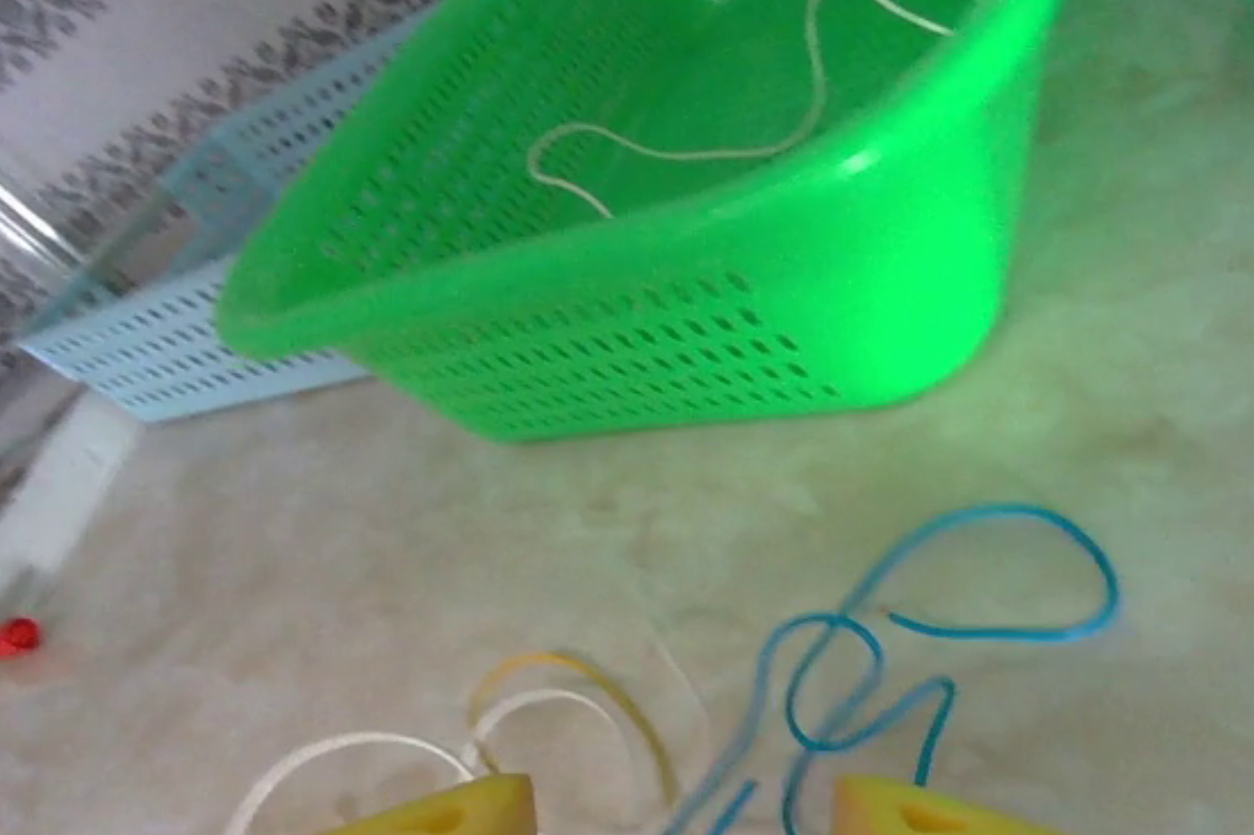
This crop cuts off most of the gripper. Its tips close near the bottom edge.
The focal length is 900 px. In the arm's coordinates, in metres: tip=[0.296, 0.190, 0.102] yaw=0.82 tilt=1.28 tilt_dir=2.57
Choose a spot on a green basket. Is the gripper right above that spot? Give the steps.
Green basket: at (636, 269)
Spot straight below the gripper: below the image
Offset right in the image ≈ -0.010 m
Offset up in the image ≈ 0.113 m
Image right, in the arm's axes = (cos(yaw), sin(yaw)) = (cos(0.82), sin(0.82)) = (0.682, 0.731)
Image up, in the arm's axes = (-sin(yaw), cos(yaw)) = (-0.731, 0.682)
Move = offset right × image right + offset up × image up = -0.010 × (0.682, 0.731) + 0.113 × (-0.731, 0.682) = (-0.089, 0.070) m
Target = tip + move = (0.296, 0.190) + (-0.089, 0.070) = (0.207, 0.260) m
Distance to move = √((-0.089)² + 0.070²) = 0.113 m
Lined up (within 0.02 m)? 0.113 ≥ 0.02, so no
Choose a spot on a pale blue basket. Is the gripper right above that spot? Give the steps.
Pale blue basket: at (158, 337)
Spot straight below the gripper: below the image
Offset right in the image ≈ -0.311 m
Offset up in the image ≈ 0.322 m
Image right, in the arm's axes = (cos(yaw), sin(yaw)) = (cos(0.82), sin(0.82)) = (0.682, 0.731)
Image up, in the arm's axes = (-sin(yaw), cos(yaw)) = (-0.731, 0.682)
Move = offset right × image right + offset up × image up = -0.311 × (0.682, 0.731) + 0.322 × (-0.731, 0.682) = (-0.447, -0.008) m
Target = tip + move = (0.296, 0.190) + (-0.447, -0.008) = (-0.151, 0.182) m
Distance to move = √((-0.447)² + (-0.008)²) = 0.447 m
Lined up (within 0.02 m)? 0.447 ≥ 0.02, so no
